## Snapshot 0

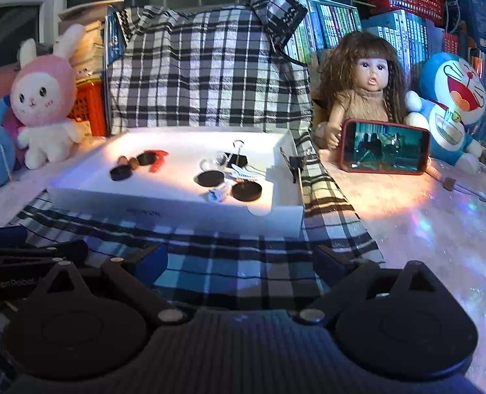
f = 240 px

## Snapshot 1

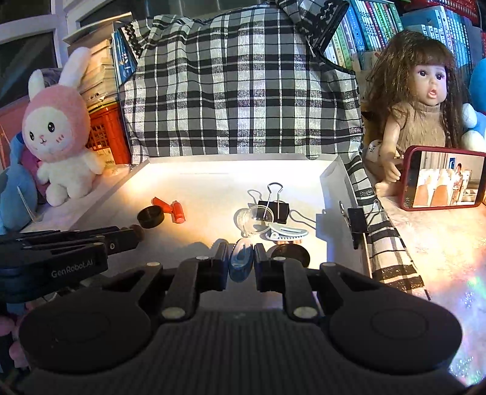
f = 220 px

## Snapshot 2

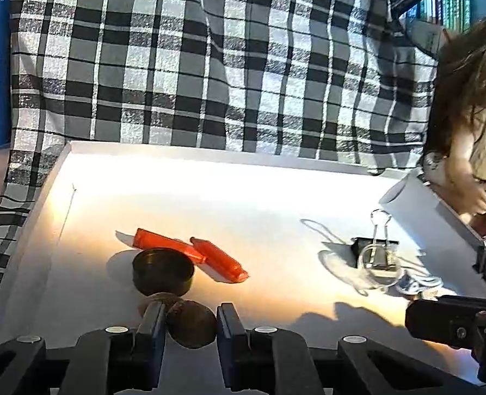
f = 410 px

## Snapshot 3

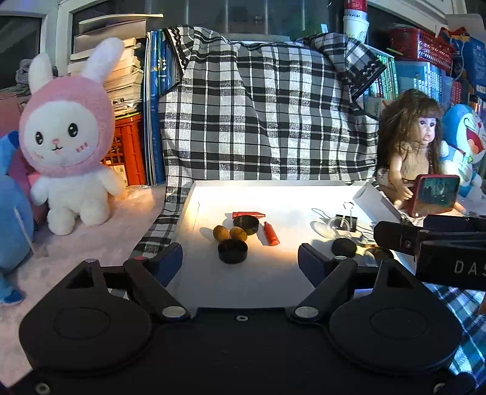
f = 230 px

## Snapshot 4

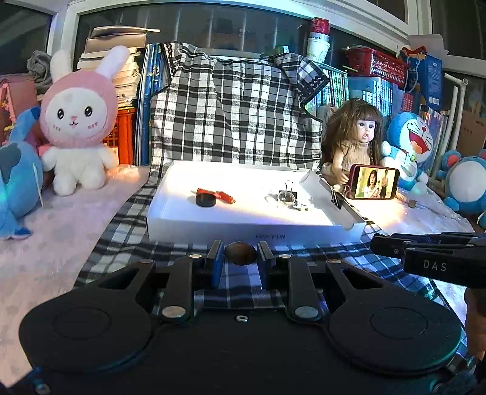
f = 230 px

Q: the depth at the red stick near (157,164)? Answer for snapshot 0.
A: ~32.9 centimetres.
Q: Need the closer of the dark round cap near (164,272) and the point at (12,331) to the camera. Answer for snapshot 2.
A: The point at (12,331).
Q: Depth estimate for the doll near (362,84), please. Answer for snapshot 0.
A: ~33.5 centimetres.
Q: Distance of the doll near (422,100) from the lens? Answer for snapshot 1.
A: ~21.1 centimetres.
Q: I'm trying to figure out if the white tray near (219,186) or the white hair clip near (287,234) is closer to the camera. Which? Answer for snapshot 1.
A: The white hair clip.
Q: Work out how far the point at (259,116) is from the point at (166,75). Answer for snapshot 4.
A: ~23.1 centimetres.
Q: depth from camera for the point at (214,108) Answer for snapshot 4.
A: ~45.4 centimetres.
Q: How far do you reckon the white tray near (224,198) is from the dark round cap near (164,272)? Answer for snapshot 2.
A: ~10.5 centimetres.
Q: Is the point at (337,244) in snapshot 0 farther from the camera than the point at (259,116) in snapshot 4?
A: No.
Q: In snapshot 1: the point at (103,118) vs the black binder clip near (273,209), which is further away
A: The point at (103,118).
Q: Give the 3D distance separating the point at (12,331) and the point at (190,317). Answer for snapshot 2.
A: ~7.5 centimetres.
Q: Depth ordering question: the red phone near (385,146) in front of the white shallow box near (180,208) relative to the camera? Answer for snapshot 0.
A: No.
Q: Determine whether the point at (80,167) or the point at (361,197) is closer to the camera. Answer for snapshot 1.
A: The point at (361,197).
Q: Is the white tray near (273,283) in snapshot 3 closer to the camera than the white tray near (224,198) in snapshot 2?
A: Yes.
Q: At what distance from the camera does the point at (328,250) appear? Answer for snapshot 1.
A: ~19.1 centimetres.
